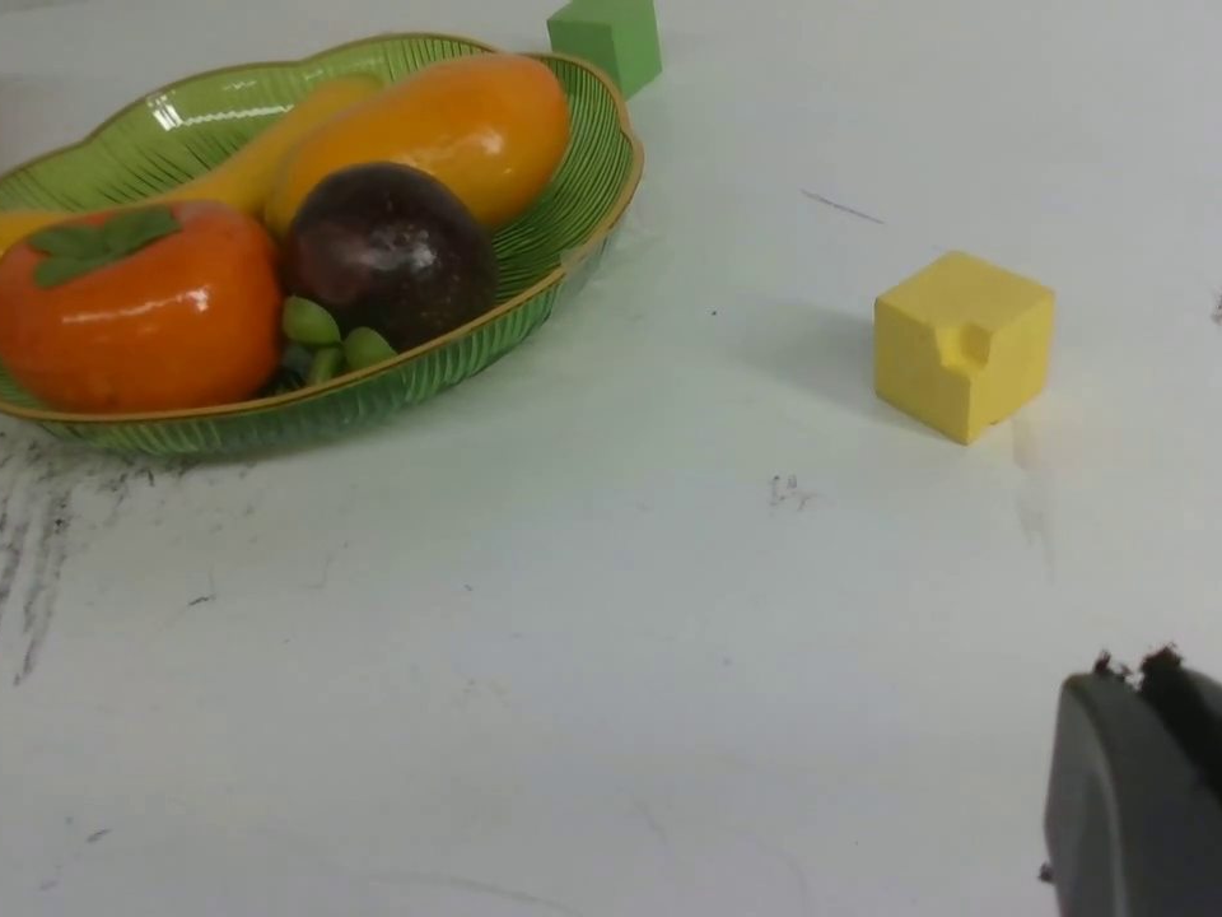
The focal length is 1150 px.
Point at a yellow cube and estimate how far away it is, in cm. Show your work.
Pixel: (964, 343)
Edge pixels: (875, 312), (1045, 381)
Size in pixels = √((1045 − 875)² + (381 − 312)²) = 183 px
Actual size ≈ 5.2 cm
Distance = focal length × actual size ÷ size in pixels = 1150 × 5.2 ÷ 183 = 32.7 cm
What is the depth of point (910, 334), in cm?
31.5
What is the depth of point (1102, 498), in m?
0.30
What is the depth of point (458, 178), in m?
0.39
